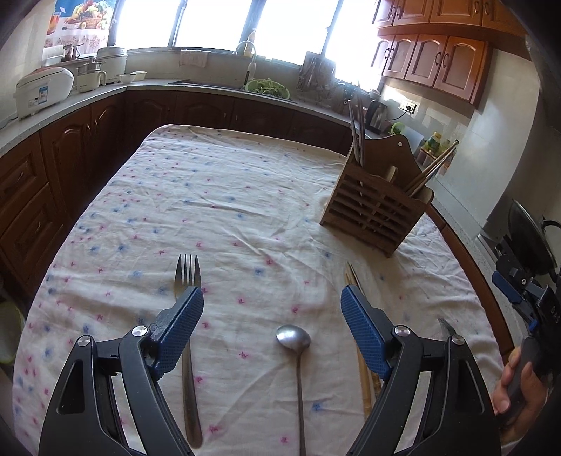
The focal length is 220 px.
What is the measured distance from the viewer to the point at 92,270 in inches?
7.01

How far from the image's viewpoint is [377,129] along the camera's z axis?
4.047ft

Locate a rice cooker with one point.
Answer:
(44,93)

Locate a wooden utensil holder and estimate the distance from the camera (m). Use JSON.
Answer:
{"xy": [376, 207], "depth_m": 0.299}

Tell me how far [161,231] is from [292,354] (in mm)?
209

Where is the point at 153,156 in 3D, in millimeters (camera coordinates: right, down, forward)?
(-243, -154, 386)

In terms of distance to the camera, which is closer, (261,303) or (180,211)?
(261,303)

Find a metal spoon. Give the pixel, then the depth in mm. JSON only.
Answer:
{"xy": [293, 337], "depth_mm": 193}

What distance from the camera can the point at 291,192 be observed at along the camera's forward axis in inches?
15.90

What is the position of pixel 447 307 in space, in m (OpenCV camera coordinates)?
(0.322, 0.140, 0.273)

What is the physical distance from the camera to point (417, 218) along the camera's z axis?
0.279m

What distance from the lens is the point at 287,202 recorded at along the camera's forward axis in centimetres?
37.0

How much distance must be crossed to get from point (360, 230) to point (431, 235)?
289 millimetres

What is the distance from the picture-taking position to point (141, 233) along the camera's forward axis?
0.238m

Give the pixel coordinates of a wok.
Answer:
(529, 239)

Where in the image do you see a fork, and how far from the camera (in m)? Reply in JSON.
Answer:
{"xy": [187, 277], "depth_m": 0.212}

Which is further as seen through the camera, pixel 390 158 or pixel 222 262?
pixel 390 158

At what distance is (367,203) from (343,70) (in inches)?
75.30

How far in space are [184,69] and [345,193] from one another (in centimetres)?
173.6

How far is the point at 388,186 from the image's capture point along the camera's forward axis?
0.899 ft

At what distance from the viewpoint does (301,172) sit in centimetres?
48.1

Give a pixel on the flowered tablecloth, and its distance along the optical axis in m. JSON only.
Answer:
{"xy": [217, 210], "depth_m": 0.308}
